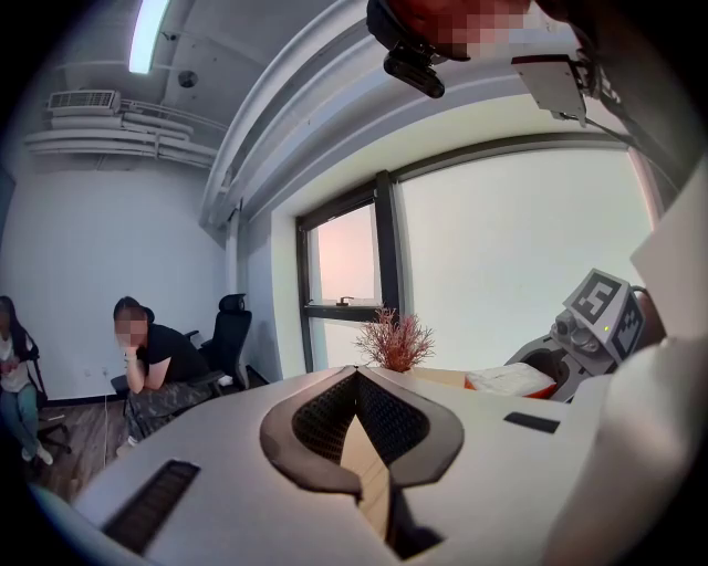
Tell me whether the surface at (252, 376) is closer to the camera than the surface at (217, 198). Return JSON.
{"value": false}
Compute the depth of the surface at (435, 155) in camera coordinates. Give it in m. Return JSON.
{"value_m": 0.76}
What's nearer the camera in this picture, the surface at (398, 221) or the surface at (330, 312)? Return JSON.
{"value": "surface at (398, 221)"}
Find out if the surface at (310, 306) is farther than 0.8 metres from the camera
Return JSON.
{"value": true}
i need the depth for the surface at (431, 138)
Give it in m. Return JSON.
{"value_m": 0.64}
Straight-line distance, the surface at (431, 138) to the surface at (398, 221), in m? Return JSON.
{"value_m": 0.50}
